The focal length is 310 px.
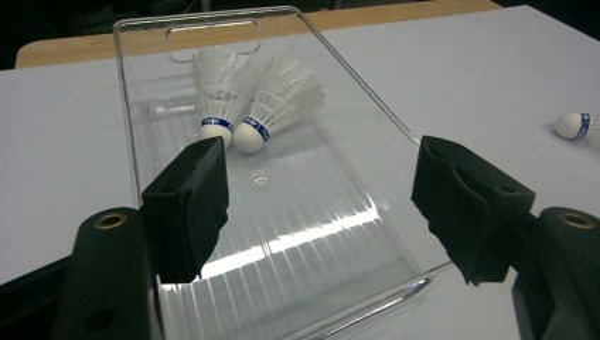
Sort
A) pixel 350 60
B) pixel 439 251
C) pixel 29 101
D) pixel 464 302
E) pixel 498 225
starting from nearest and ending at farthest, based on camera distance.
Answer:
pixel 498 225 < pixel 464 302 < pixel 439 251 < pixel 29 101 < pixel 350 60

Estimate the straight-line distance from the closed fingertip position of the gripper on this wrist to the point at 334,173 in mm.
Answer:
148

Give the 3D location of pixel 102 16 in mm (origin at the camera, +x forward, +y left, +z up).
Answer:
(1492, 969, 755)

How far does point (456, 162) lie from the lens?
0.086 metres

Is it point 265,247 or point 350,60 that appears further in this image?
point 350,60

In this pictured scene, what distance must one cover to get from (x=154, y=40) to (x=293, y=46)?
12.5 centimetres

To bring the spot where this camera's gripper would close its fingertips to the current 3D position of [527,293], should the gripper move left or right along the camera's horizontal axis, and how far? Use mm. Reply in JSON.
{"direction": "right", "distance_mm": 39}

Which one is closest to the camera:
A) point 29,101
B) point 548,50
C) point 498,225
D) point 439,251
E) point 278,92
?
point 498,225

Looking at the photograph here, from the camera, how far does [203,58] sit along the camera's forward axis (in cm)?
25.2

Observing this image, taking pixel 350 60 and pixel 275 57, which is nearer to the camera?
pixel 275 57

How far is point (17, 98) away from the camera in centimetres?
28.3

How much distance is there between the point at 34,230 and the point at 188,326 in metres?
0.127

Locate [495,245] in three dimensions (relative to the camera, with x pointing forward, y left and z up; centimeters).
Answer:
(7.6, -4.9, -1.9)

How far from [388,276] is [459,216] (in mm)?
135

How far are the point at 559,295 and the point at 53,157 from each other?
0.310 m

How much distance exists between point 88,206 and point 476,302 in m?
0.274

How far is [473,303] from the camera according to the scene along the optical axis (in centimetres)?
19.8

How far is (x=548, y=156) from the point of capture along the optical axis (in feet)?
0.988

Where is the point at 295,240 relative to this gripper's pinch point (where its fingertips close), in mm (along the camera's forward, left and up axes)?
(103, 13, -47)

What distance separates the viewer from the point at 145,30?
0.825 ft

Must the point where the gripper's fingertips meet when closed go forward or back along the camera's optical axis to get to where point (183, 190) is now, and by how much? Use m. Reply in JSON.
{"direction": "back", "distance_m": 0.038}

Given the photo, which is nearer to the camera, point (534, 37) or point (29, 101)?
point (29, 101)

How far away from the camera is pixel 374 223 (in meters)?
0.231

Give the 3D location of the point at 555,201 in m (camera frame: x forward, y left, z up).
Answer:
(0.263, -0.221, -0.027)

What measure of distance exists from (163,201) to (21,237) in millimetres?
201

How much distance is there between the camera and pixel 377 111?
0.208 metres

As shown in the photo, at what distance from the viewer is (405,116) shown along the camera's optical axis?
1.049 feet
